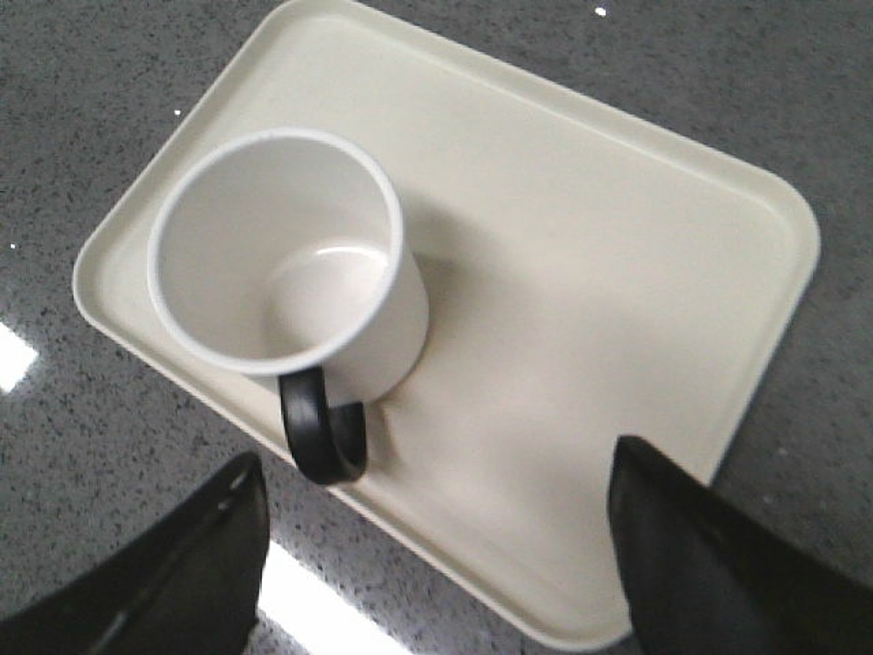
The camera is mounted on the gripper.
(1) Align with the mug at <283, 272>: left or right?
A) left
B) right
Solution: A
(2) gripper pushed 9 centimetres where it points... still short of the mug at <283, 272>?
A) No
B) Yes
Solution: B
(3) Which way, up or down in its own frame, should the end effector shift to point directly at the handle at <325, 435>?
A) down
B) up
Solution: A
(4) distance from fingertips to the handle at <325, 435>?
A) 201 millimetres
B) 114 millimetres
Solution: B
